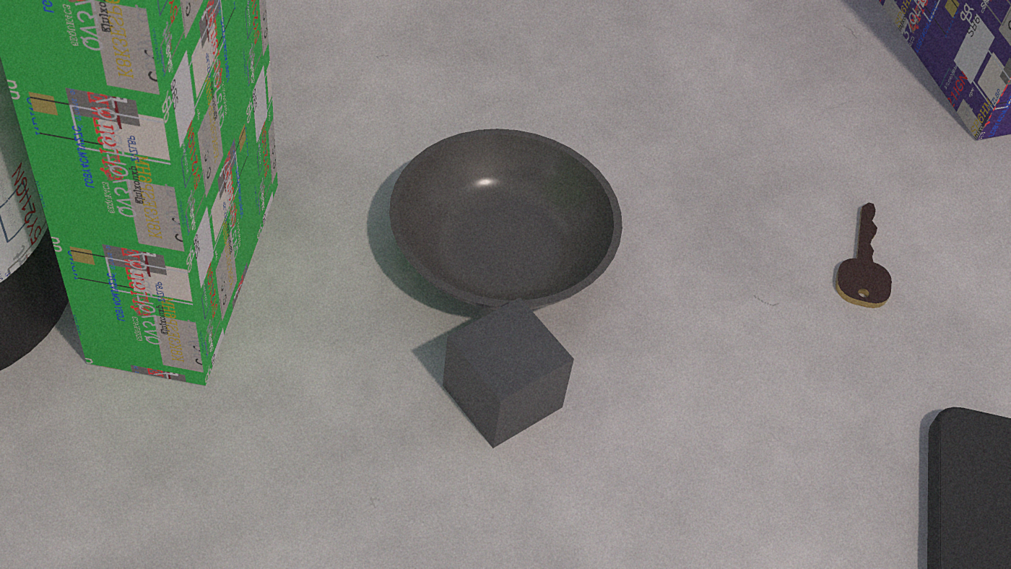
Measured in 3D, the distance from pixel (399, 241) to the bowl near (505, 218) is 5 centimetres.
The direct distance between the key near (864, 268) and the cube near (506, 371) works out to 16 centimetres.
Straight-line distance, pixel (100, 15) to pixel (611, 415): 22 centimetres.
The camera is separated from the bowl near (505, 218) by 49 centimetres.
The camera is separated from the cube near (506, 371) by 42 centimetres.
Measured point to point, pixel (27, 175) and pixel (219, 322) are 8 centimetres apart.
Between pixel (476, 376) and the key near (864, 268), the lens is nearest to pixel (476, 376).
Pixel (399, 241) lies at roughly 46 centimetres from the camera.
